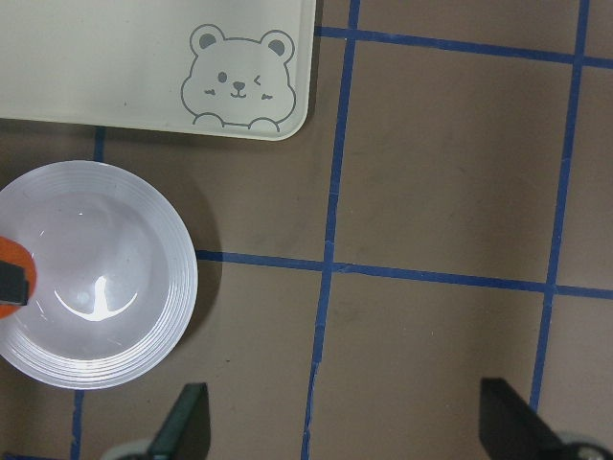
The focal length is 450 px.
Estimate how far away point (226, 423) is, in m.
0.475
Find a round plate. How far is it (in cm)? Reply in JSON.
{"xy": [109, 309], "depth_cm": 46.0}
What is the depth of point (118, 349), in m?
0.449
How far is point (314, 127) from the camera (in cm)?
45.7
